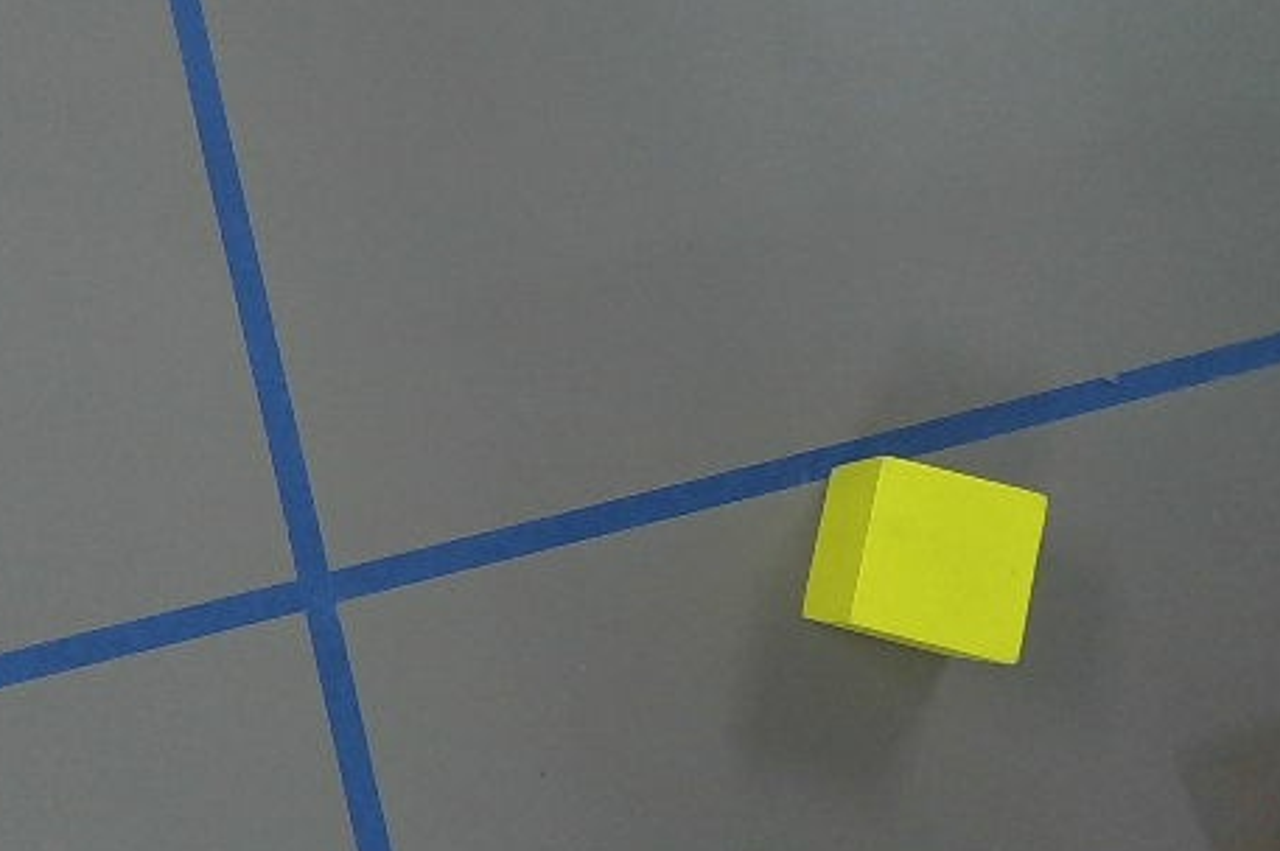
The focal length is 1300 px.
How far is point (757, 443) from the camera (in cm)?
42.0
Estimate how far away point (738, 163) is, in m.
0.433
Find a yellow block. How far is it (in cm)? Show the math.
Location: (928, 550)
Edges: (820, 535), (1032, 577)
Size in pixels = √((1032 − 820)² + (577 − 535)²) = 216 px
Real size ≈ 6.1 cm
Distance from the camera = focal length × real size / size in pixels = 1300 × 6.1 / 216 = 36.7 cm
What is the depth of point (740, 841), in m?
0.401
